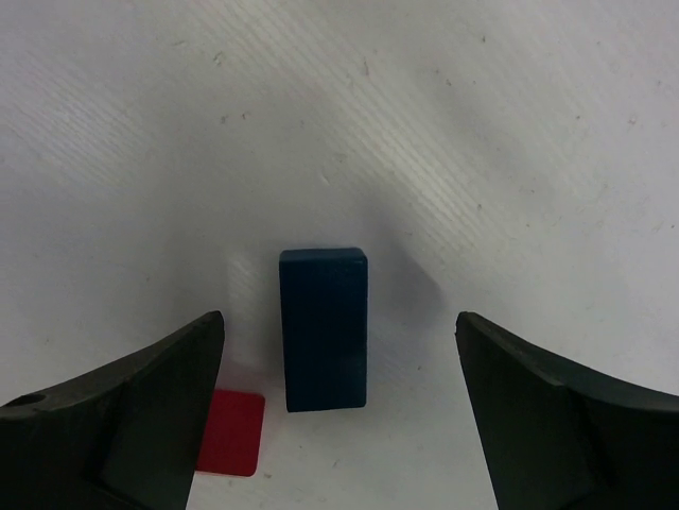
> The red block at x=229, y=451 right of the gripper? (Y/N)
N
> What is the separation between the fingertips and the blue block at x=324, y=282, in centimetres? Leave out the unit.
2
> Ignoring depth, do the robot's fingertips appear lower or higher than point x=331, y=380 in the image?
higher
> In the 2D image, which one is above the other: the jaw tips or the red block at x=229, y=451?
the jaw tips
